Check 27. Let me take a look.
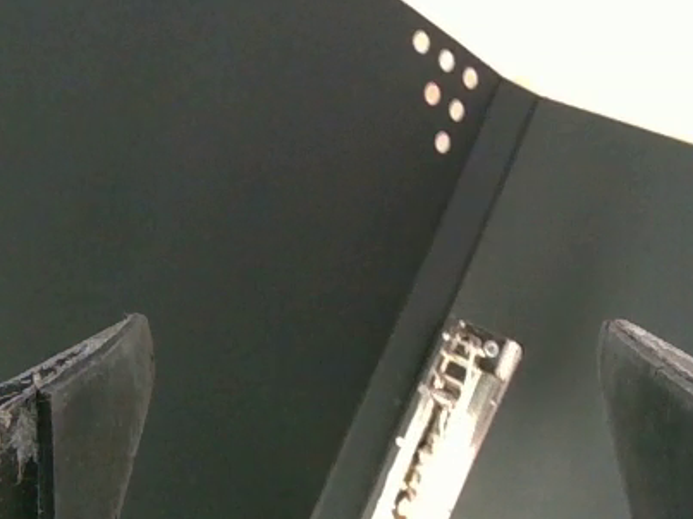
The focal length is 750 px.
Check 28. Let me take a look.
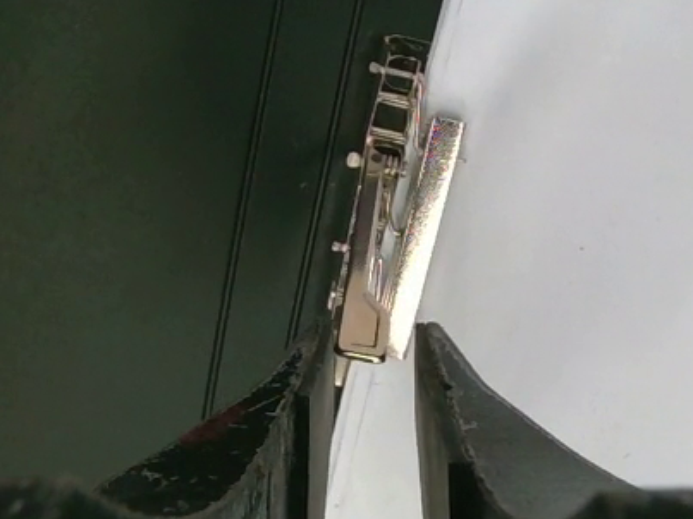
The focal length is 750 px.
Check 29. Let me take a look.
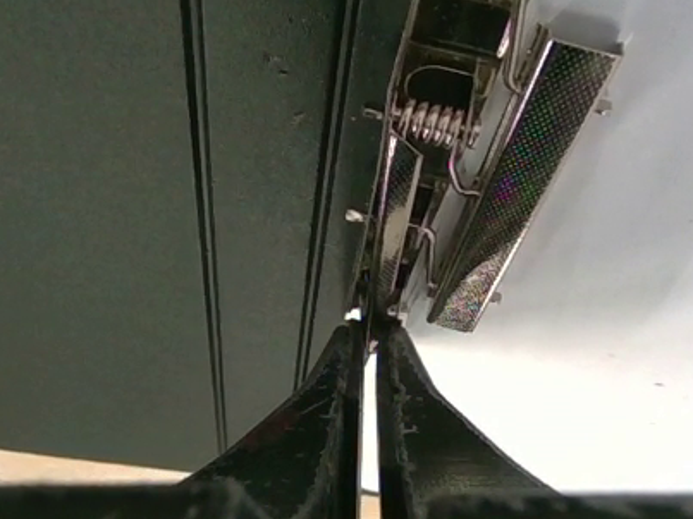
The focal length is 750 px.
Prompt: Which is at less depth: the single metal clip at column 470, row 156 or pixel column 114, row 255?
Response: single metal clip at column 470, row 156

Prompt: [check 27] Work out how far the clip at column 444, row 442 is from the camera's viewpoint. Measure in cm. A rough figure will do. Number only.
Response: 33

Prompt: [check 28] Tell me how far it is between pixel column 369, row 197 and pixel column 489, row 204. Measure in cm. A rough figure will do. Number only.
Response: 4

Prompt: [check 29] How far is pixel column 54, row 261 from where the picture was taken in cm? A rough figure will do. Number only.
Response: 15

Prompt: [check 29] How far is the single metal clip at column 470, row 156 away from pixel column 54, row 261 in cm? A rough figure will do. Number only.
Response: 9

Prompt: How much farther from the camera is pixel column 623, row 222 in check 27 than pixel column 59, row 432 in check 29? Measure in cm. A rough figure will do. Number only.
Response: 9

